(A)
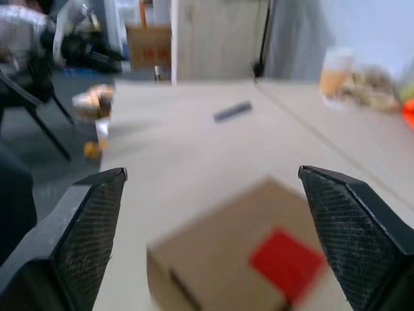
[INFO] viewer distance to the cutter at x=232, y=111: 22.1 inches.
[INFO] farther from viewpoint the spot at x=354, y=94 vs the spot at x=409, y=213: The spot at x=354, y=94.
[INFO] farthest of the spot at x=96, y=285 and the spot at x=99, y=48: The spot at x=99, y=48.
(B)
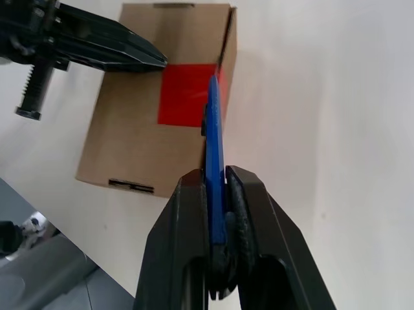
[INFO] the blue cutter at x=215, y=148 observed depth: 3.6 inches.
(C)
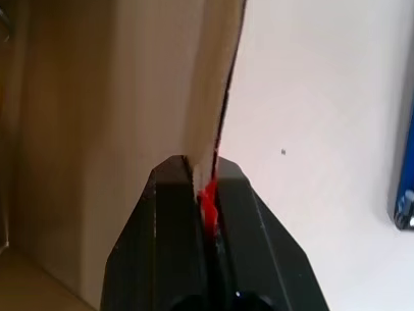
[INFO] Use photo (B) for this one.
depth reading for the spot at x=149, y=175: 6.6 inches.
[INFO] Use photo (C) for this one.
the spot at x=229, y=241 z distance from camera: 2.5 inches.
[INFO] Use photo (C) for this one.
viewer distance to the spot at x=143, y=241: 2.5 inches.
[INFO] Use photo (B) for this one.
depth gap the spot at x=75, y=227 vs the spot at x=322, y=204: 1.5 inches.
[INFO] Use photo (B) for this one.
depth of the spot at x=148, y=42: 6.7 inches.
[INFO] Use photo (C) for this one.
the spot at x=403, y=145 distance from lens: 7.9 inches.
